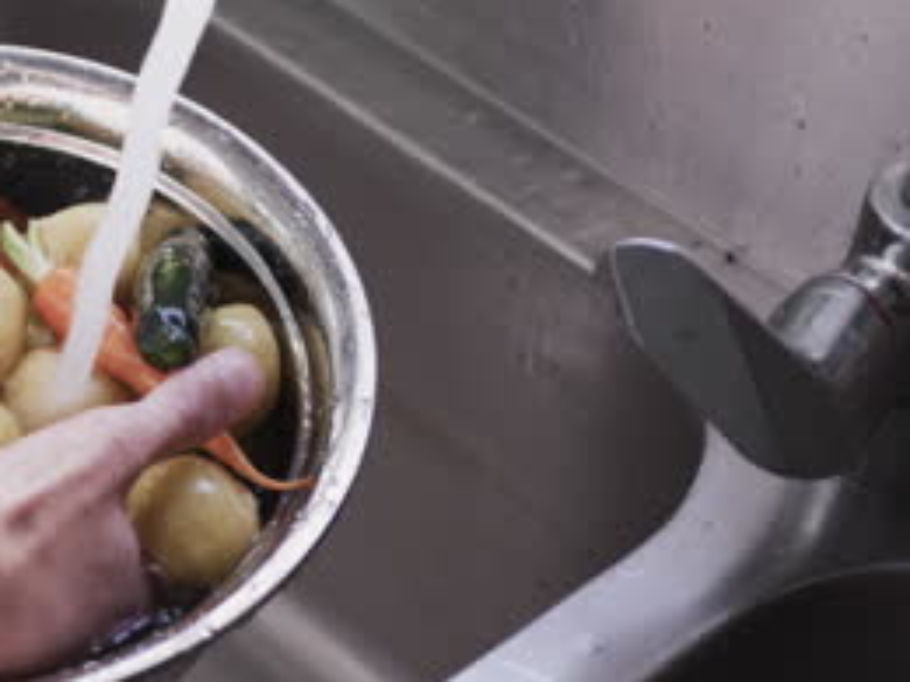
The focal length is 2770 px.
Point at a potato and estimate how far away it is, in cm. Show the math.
Position in the image: (85, 225)
Edges: (40, 236), (187, 225)
Apparent span = sqrt((187 - 40)^2 + (236 - 225)^2) = 147 px
True span ≈ 5.3 cm
Distance from the camera = focal length * true span / apparent span = 2770 * 5.3 / 147 = 99.9 cm
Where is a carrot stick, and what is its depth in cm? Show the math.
Position in the image: (138, 368)
Edges: (40, 285), (302, 487)
Apparent span = sqrt((302 - 40)^2 + (487 - 285)^2) = 331 px
True span ≈ 11.4 cm
Distance from the camera = focal length * true span / apparent span = 2770 * 11.4 / 331 = 95.4 cm
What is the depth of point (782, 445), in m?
0.911
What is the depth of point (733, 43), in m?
1.007
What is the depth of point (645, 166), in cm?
106.1
